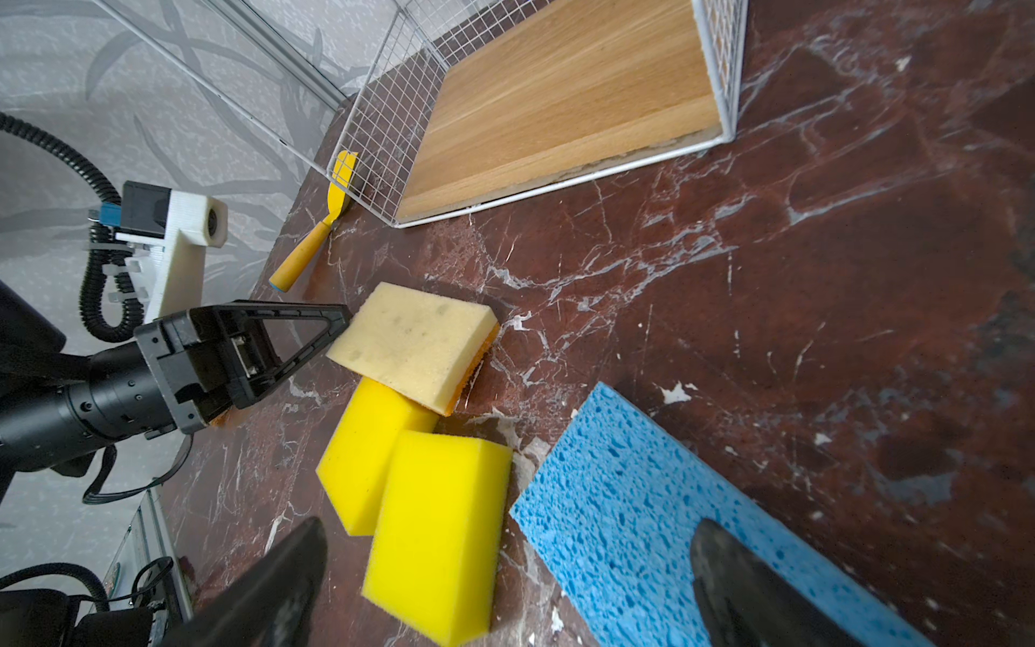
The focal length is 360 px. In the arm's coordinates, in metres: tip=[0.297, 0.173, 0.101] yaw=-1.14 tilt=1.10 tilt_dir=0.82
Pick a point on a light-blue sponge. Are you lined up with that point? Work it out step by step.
Light-blue sponge: pixel (616, 502)
Where the gripper would land, going straight down: (615, 534)
Error right in the picture ≈ 0.003 m
Error up in the picture ≈ 0.011 m
Picture right, in the arm's axes = (cos(yaw), sin(yaw)) = (cos(-1.14), sin(-1.14)) = (0.418, -0.909)
Picture up, in the arm's axes = (-sin(yaw), cos(yaw)) = (0.909, 0.418)
Move = error right · picture right + error up · picture up = 0.003 · (0.418, -0.909) + 0.011 · (0.909, 0.418) = (0.011, 0.002) m
New position = tip + move = (0.297, 0.173) + (0.011, 0.002) = (0.308, 0.175) m
Length of the move = √(0.011² + 0.002²) = 0.011 m
Lined up (within 0.02 m)? 0.011 < 0.02, so yes
